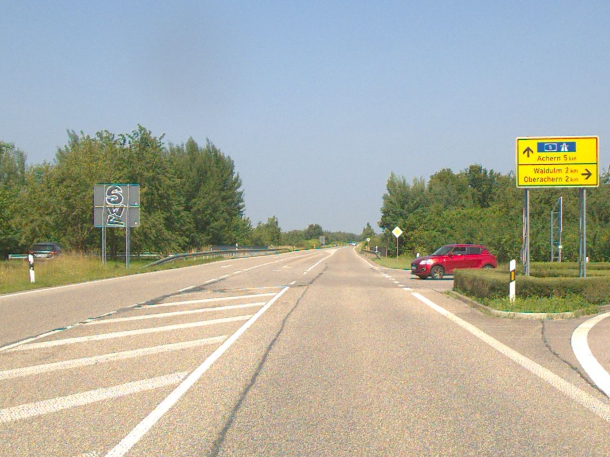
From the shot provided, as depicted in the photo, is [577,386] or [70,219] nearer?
[577,386]

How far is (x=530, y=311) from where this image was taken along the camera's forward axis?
63.6 ft

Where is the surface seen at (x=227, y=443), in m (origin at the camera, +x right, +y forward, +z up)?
(-0.59, 7.10, -1.57)

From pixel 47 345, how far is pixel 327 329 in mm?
5100

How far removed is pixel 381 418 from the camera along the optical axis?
26.7ft

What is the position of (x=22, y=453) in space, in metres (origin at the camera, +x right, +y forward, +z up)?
(-2.05, 6.79, -1.55)

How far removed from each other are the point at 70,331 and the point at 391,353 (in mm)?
5942

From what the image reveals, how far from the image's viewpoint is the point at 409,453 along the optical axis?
265 inches

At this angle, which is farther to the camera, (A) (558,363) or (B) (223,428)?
(A) (558,363)

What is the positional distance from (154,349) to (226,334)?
2.29 m

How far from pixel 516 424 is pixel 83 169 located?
58.5 metres

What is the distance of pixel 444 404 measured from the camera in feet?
29.0

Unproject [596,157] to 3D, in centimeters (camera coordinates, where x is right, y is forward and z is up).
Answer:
(789, 2476, 183)

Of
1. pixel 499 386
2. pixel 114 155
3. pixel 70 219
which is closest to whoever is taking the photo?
pixel 499 386

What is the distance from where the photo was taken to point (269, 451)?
693 cm

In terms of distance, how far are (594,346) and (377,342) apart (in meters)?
3.32

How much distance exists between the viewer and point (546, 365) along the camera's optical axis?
11.7 meters

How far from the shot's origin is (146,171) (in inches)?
2819

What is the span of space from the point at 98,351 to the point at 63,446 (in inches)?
241

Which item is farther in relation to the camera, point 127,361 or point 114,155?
point 114,155

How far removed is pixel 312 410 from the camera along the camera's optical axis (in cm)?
844

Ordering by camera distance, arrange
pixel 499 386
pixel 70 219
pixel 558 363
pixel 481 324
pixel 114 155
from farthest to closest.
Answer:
pixel 114 155 → pixel 70 219 → pixel 481 324 → pixel 558 363 → pixel 499 386

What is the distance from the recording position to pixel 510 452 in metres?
6.84
